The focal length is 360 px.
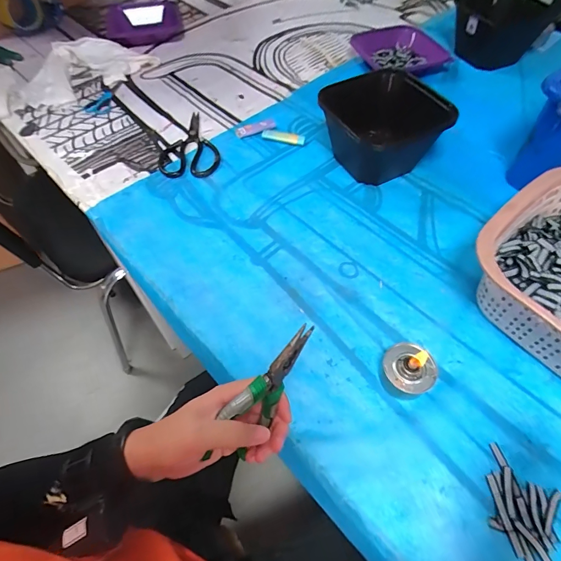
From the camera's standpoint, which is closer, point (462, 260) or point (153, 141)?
point (462, 260)

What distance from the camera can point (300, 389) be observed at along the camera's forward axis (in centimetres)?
44.6

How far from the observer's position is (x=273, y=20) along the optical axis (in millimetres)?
1121

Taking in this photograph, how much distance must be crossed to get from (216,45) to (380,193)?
29.13 inches

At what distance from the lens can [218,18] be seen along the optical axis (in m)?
1.207

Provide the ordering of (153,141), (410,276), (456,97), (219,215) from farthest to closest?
(456,97), (153,141), (219,215), (410,276)

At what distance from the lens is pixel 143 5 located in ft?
4.239

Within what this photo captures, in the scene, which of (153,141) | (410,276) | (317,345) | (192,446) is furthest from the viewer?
(153,141)

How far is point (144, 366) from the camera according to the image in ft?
4.307

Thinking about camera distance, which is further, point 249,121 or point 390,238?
point 249,121

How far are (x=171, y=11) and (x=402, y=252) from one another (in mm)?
1386

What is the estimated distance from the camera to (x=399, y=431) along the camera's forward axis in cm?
41.4

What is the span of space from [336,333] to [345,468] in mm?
164

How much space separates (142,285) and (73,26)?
1388mm

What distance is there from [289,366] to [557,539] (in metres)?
0.316

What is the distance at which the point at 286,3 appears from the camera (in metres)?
1.214

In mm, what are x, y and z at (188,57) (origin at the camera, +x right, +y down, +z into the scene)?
(-257, -625, 1023)

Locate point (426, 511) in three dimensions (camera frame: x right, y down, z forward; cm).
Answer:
(15.0, 23.6, 37.4)

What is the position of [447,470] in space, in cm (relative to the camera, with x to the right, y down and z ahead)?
(18.2, 20.7, 39.7)

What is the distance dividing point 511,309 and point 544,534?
0.229 metres

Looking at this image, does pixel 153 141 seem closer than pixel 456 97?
Yes

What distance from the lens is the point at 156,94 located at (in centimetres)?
93.3

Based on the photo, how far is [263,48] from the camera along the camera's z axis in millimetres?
1011
